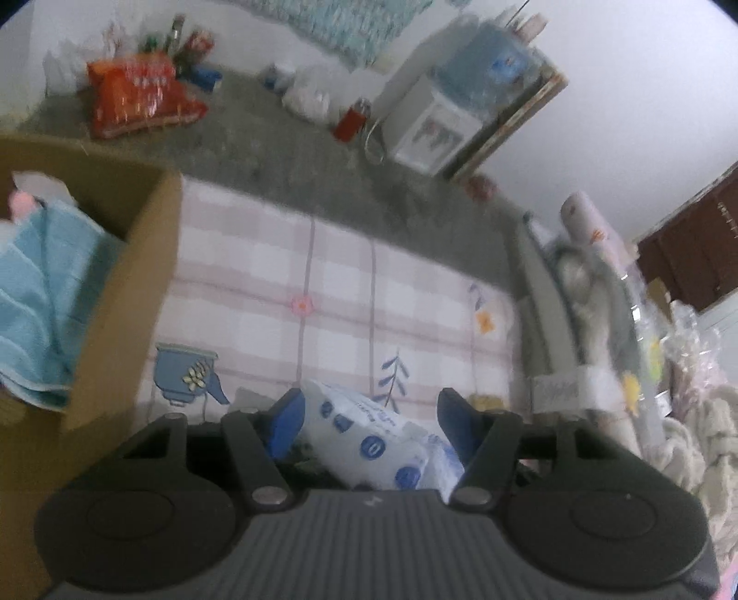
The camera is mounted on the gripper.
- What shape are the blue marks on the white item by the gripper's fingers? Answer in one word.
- Round
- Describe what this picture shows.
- A black gripper with blue-tipped fingers is over a white item with blue markings on a checked cloth, with a cardboard box to the left and bags and other household items around the room.
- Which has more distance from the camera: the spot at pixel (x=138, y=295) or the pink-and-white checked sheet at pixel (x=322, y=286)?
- The pink-and-white checked sheet
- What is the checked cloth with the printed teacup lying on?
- A bare grey floor
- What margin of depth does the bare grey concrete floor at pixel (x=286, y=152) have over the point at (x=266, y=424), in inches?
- 36.4 in
